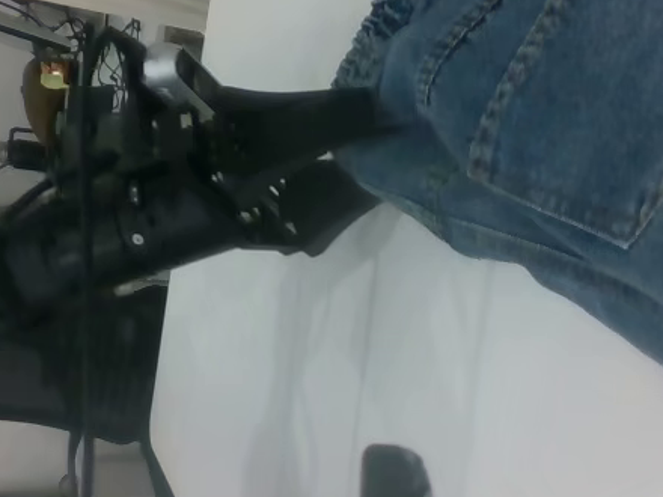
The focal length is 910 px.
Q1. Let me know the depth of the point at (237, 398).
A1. 0.691 meters

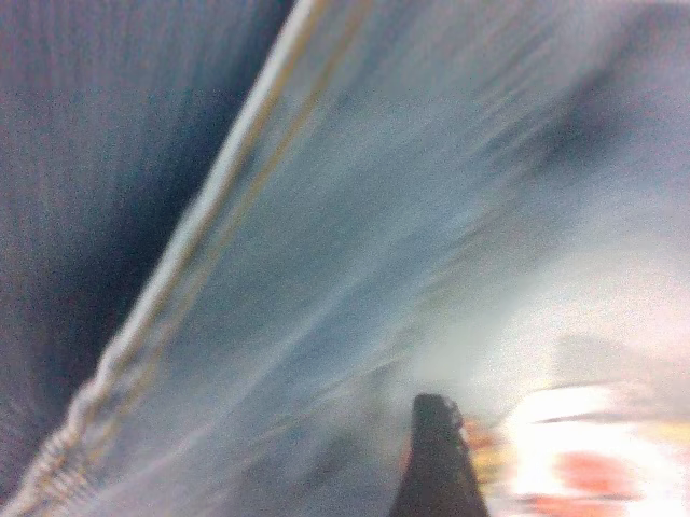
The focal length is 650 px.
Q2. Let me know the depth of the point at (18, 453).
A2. 0.343 meters

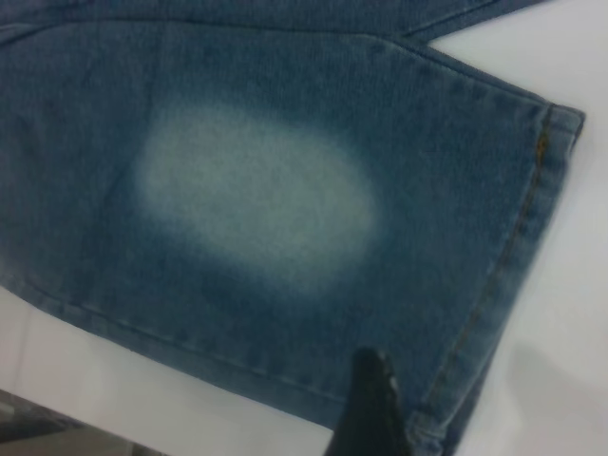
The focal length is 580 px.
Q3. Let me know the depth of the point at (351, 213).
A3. 0.325 meters

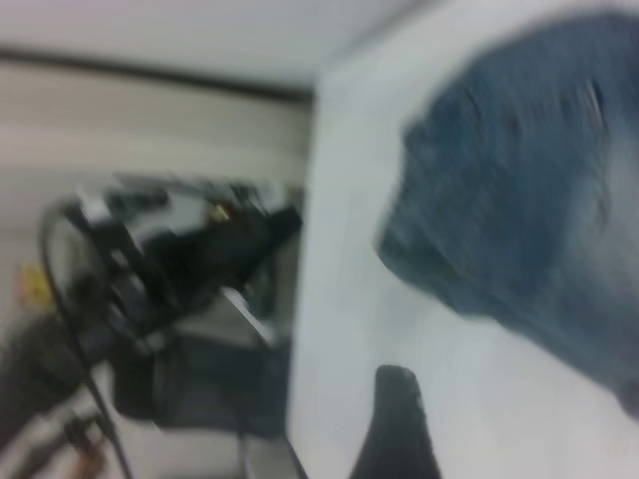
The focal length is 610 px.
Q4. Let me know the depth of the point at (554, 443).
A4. 0.354 meters

